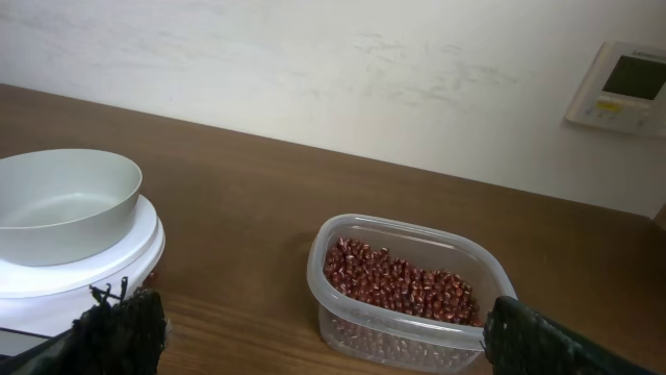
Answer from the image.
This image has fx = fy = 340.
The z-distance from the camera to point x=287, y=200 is 458 millimetres.
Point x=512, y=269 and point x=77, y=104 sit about 764 millimetres from each other.
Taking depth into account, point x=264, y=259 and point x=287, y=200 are 122 millimetres apart.
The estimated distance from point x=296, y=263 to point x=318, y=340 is 93 millimetres.
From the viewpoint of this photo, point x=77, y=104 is 619 millimetres away.
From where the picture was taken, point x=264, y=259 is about 351 millimetres away.
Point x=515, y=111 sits 562 millimetres from the camera.
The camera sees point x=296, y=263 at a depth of 355 millimetres.
